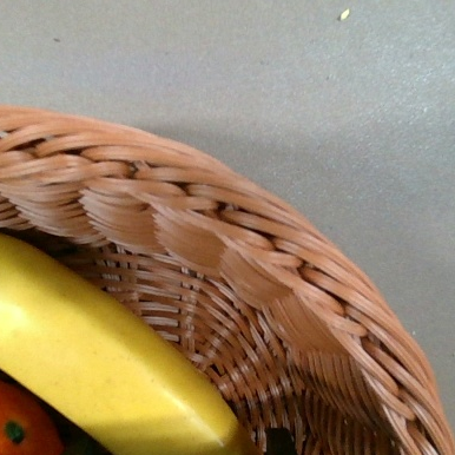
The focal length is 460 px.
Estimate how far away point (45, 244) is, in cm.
16.1
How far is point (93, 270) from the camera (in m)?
0.17
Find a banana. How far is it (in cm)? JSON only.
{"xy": [48, 328], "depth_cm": 12.8}
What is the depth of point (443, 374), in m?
0.18
